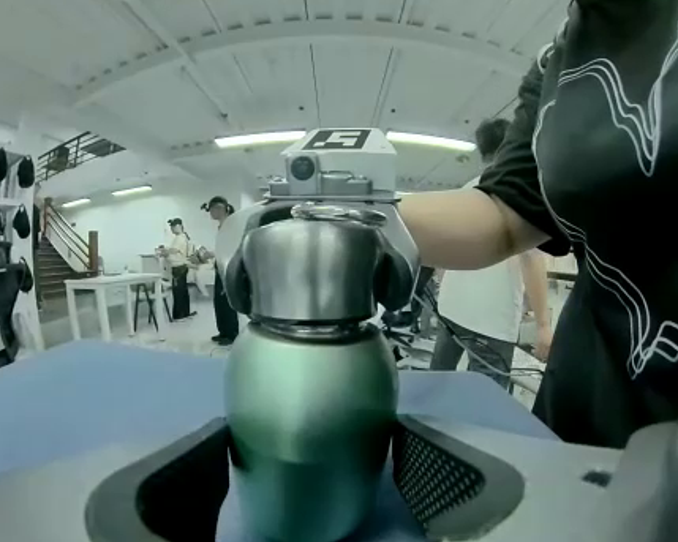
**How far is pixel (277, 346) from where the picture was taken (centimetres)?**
6.4 cm.

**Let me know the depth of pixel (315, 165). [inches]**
6.7 in.

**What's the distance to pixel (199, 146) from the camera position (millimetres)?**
3510 mm.

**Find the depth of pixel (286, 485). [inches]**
2.3 in.

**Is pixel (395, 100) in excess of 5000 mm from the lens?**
No.

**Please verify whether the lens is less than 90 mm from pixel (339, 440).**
Yes.

